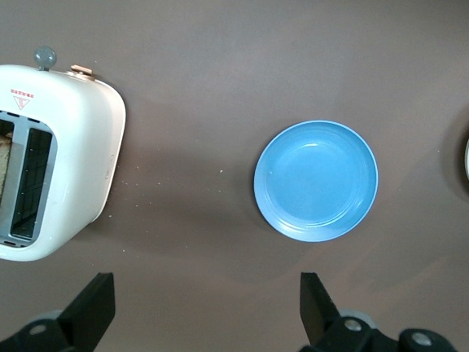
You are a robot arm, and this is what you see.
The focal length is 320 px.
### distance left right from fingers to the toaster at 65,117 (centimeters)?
Maybe 16.6 centimeters left.

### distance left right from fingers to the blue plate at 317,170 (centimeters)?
Maybe 15.6 centimeters right.

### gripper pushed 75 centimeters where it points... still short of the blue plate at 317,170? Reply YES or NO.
NO

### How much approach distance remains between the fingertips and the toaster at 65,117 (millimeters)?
Around 183 millimeters forward.

